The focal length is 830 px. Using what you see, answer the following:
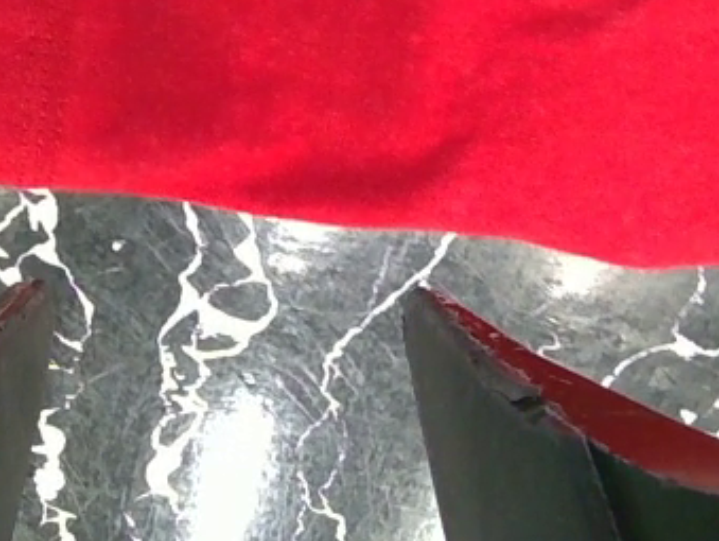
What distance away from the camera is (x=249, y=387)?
23.0cm

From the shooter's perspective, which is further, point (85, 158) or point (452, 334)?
point (85, 158)

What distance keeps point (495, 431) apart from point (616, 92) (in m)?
0.102

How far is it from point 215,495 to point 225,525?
0.013m

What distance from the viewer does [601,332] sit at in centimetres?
23.5

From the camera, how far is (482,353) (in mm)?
115

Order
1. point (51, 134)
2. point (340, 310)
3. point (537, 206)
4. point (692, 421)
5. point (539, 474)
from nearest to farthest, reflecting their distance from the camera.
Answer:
1. point (539, 474)
2. point (51, 134)
3. point (537, 206)
4. point (340, 310)
5. point (692, 421)

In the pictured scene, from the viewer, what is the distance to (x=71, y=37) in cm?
16.1

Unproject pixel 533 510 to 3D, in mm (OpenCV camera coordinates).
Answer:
(18, 26, 96)

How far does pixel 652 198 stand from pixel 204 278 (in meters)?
0.107

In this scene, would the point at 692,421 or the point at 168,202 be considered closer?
the point at 168,202

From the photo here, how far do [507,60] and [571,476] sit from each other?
0.113 metres

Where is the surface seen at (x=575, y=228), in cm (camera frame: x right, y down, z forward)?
(4.9, -1.0, 19.8)

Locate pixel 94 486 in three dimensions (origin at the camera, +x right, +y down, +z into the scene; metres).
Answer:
(-0.079, 0.064, 0.242)

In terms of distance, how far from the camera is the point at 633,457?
8.2cm

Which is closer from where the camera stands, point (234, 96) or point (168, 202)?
point (234, 96)

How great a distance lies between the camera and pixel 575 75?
0.180 m

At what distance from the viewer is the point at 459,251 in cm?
21.5

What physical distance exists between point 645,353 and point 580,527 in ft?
0.547

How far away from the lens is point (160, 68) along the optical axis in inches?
6.66

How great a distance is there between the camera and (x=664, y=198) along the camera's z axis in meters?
0.196

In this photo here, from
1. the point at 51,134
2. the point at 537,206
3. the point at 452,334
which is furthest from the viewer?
the point at 537,206

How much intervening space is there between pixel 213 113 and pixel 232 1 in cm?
2.5
